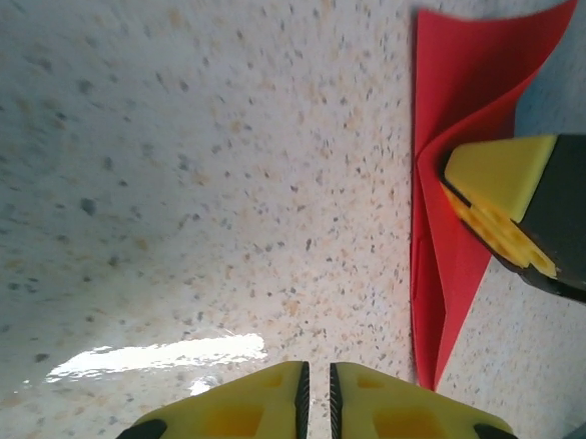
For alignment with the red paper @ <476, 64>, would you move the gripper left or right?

right

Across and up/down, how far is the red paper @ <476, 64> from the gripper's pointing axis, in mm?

right: 73, up: 62

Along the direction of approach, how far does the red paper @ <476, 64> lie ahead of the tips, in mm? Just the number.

135

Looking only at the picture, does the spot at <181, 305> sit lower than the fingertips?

no

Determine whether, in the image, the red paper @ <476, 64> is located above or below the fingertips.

above

